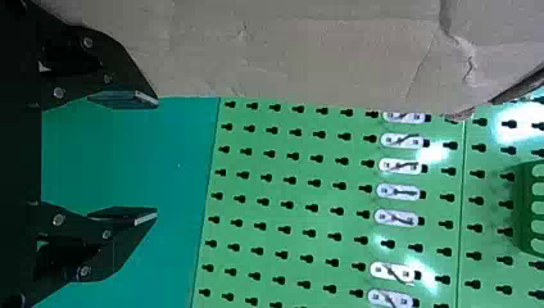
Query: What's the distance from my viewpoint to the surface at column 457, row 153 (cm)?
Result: 56.8 centimeters.
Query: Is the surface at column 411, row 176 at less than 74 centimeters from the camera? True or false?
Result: True.
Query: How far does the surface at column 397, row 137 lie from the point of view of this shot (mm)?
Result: 591 millimeters.
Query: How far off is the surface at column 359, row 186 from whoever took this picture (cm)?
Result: 59.4 centimeters.
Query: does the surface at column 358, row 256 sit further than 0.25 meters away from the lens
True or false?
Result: True.
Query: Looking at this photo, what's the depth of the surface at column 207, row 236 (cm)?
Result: 63.0 centimeters.
